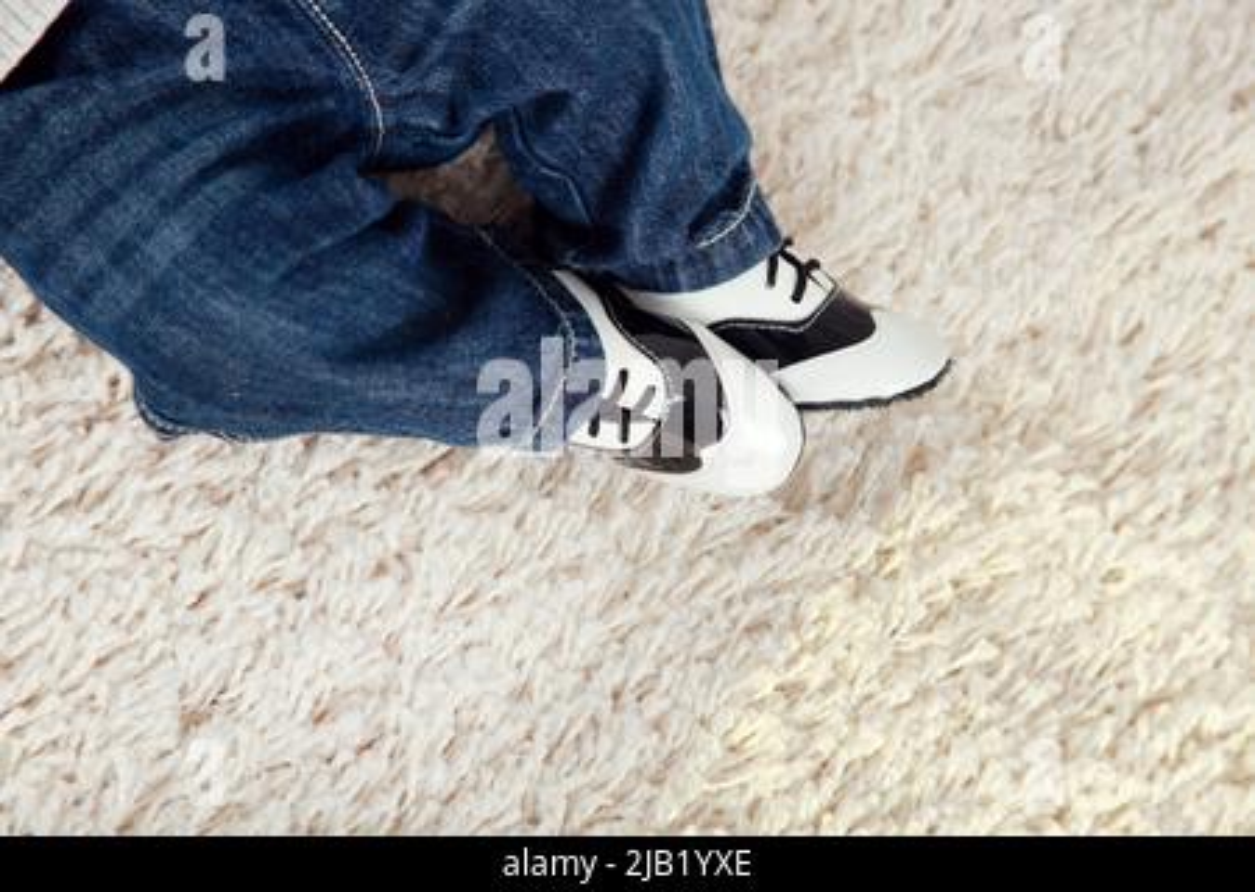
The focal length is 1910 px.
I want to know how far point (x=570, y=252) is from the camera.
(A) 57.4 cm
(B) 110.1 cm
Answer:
(A)
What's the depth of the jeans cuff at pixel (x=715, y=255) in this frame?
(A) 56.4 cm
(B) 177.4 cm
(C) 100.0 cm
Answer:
(A)
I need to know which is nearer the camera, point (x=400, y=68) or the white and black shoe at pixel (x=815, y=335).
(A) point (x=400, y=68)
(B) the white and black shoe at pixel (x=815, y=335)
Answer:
(A)
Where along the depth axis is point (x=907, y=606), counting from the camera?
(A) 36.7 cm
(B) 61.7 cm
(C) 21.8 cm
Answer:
(B)
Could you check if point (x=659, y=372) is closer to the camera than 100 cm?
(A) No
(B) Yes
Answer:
(B)
